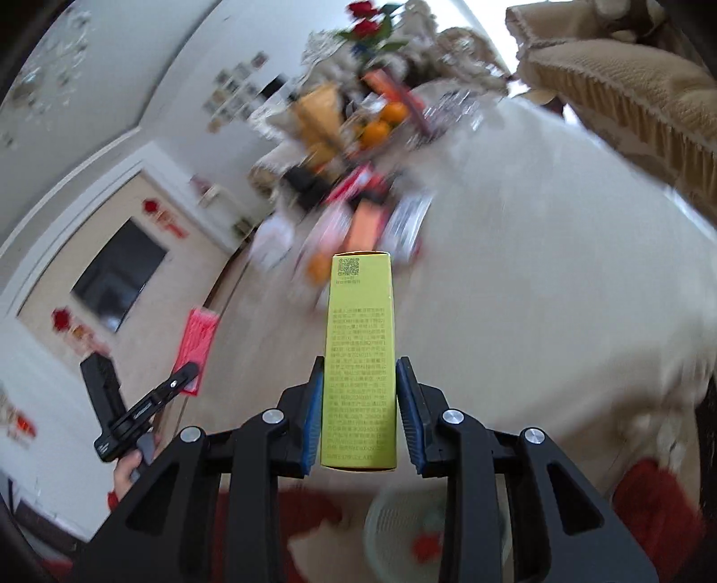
**Okay, the spot at x=369, y=271 versus the spot at x=405, y=457: which one's closer to the camera?**
the spot at x=369, y=271

**What's the range from the camera to the spot at x=130, y=344?**
about 2.09 meters

**Using depth, how far is the spot at x=130, y=344 from the spot at x=369, y=271?**
about 3.19 meters

**how far away is the spot at x=513, y=188 from the spot at x=223, y=193**
about 3.74 meters

**Can you tell how much farther the camera is from the spot at x=223, y=193 than from the spot at x=317, y=77?**
about 1.57 meters

**the depth at the spot at x=513, y=188?**
about 0.26 meters

**Give me the direct distance from the spot at x=405, y=457 to the spot at x=317, y=77.**
about 2.28 meters

